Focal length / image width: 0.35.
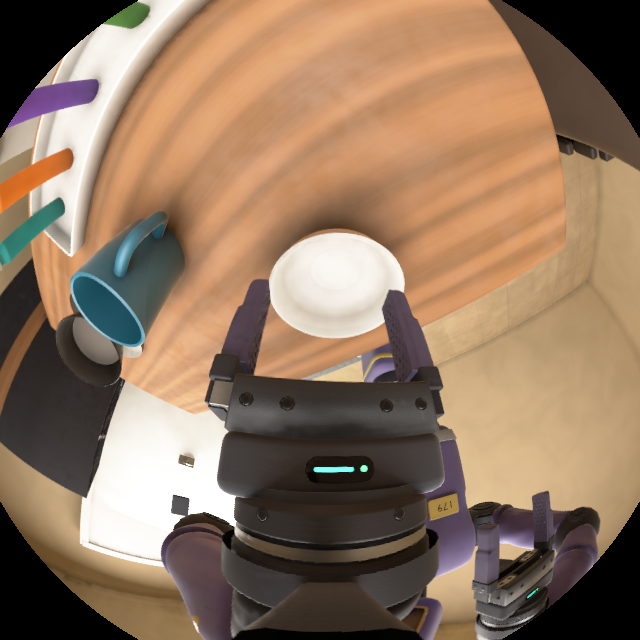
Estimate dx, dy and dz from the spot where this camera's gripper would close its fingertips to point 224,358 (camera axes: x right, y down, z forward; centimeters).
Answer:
(-4.3, 3.0, -4.9)

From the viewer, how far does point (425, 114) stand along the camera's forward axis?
9.7cm

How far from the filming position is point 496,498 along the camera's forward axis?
90.6 cm

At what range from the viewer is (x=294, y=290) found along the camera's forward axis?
0.206 meters

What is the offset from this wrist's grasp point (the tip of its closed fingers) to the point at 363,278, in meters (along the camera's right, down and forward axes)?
(0.036, -0.024, 0.073)

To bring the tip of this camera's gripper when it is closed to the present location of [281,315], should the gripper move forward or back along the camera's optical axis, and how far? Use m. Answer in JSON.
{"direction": "forward", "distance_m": 0.063}

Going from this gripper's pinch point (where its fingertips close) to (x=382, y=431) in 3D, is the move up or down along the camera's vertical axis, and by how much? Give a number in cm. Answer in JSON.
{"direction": "down", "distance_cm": 4.9}

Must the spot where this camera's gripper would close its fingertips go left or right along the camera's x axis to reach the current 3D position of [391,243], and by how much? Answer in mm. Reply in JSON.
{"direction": "right", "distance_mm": 59}

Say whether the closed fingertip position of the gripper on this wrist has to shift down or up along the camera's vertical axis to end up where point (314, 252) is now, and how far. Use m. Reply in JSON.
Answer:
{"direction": "up", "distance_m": 0.042}

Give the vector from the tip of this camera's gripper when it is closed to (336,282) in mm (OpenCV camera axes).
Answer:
(11, -21, 81)

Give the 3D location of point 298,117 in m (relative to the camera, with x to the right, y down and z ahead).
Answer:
(-0.015, -0.140, 0.107)

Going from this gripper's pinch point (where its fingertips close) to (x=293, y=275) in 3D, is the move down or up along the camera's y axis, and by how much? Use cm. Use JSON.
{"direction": "up", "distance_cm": 2.5}

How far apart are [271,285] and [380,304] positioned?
100 millimetres

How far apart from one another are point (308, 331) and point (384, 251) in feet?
0.342

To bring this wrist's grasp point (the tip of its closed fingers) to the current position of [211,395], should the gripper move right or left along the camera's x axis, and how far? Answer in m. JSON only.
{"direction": "left", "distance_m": 0.044}

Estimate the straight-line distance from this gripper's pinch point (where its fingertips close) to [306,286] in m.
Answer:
0.083

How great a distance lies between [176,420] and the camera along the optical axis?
1632 mm

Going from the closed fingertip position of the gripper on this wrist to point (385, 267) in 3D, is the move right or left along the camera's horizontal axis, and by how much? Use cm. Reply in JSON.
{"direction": "right", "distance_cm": 5.1}

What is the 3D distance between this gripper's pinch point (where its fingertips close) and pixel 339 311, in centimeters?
9.5

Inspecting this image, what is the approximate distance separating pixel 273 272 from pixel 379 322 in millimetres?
105
